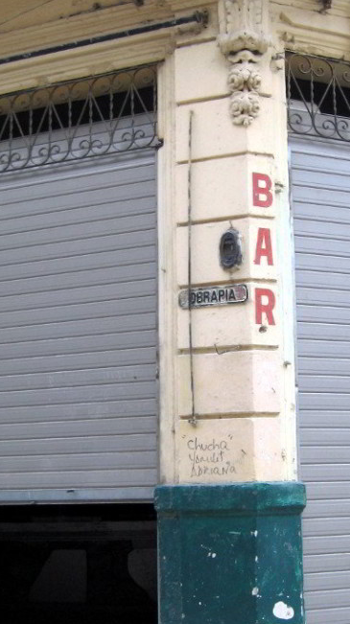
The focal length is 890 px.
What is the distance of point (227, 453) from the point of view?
17.8ft

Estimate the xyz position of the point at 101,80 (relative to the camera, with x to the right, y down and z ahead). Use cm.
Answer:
(-54, -170, 660)

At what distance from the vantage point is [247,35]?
5785mm

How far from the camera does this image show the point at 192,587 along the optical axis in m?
5.36

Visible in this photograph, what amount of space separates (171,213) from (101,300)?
0.80 m

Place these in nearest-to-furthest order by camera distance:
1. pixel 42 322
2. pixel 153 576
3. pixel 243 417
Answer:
pixel 243 417, pixel 42 322, pixel 153 576

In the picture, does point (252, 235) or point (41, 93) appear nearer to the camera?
point (252, 235)

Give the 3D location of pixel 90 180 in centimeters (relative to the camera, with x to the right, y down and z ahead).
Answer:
(-61, -95, 646)

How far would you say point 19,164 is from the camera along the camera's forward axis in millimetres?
6815

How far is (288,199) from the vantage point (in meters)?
5.95

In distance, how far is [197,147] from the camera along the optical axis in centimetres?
588

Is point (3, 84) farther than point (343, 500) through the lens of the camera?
Yes

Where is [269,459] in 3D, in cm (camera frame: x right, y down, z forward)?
(58, 91, 540)

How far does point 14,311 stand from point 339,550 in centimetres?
287

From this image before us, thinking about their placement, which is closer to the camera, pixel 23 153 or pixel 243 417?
pixel 243 417

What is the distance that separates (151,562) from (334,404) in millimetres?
4075

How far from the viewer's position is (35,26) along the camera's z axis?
6699 millimetres

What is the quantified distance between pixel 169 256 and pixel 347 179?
1.43 metres

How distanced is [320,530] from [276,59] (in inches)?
124

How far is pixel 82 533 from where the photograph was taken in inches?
322

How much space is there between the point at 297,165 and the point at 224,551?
2639 mm

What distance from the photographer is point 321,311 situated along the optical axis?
19.6 ft

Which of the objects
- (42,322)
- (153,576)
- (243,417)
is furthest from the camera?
(153,576)
